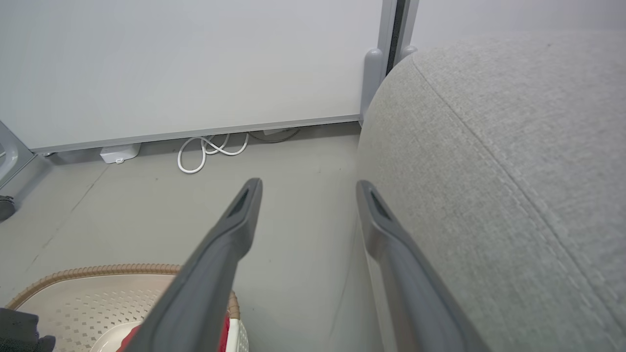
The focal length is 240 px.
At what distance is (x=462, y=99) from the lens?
0.17 meters

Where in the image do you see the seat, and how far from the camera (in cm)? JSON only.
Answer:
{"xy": [513, 171], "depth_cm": 12.0}

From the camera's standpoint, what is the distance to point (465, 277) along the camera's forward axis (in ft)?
0.40

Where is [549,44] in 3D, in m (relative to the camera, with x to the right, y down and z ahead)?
(0.200, -0.109, 0.186)

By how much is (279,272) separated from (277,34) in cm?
46.9

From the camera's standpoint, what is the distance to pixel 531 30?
1.640 ft

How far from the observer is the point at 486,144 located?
0.451ft

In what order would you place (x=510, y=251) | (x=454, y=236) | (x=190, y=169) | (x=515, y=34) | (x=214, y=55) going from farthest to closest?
(x=190, y=169) > (x=214, y=55) > (x=515, y=34) > (x=454, y=236) > (x=510, y=251)

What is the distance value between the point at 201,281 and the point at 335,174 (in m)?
0.54

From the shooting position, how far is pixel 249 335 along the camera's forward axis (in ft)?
1.20

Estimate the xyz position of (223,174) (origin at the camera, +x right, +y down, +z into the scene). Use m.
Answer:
(-0.225, -0.001, 0.619)

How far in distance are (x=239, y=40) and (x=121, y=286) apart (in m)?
0.47

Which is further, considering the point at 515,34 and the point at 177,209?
the point at 177,209

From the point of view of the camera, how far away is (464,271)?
0.12m

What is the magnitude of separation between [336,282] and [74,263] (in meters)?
0.53

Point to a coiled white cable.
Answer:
[205,152]

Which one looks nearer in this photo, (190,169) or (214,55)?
(214,55)

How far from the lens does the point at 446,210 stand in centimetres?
14.3

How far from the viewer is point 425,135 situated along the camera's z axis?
0.18 metres
